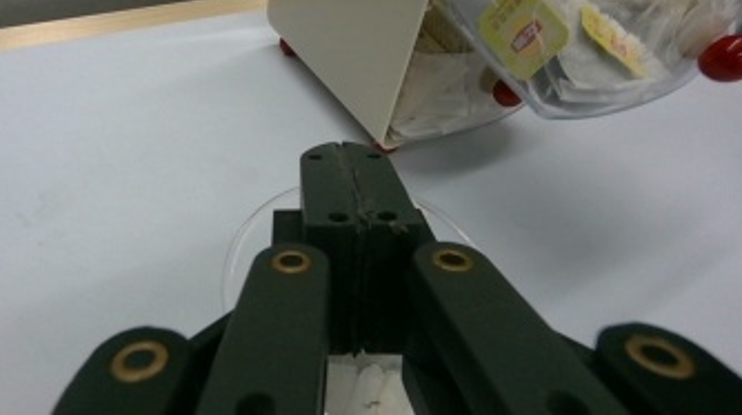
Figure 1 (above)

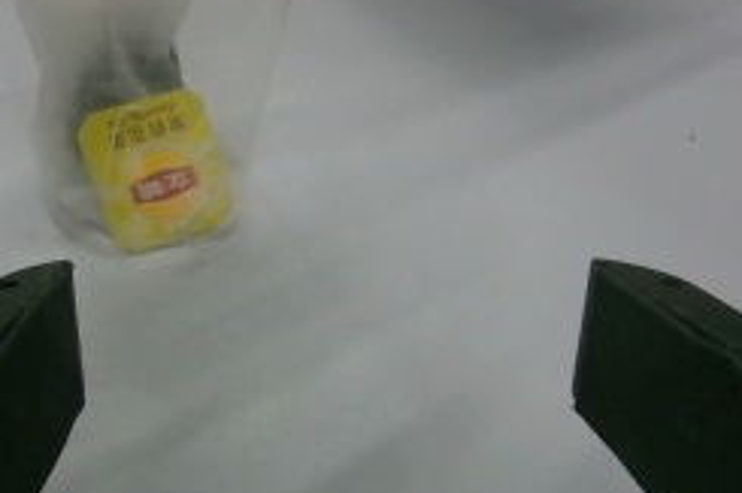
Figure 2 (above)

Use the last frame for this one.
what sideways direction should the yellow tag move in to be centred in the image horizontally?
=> right
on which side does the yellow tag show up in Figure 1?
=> right
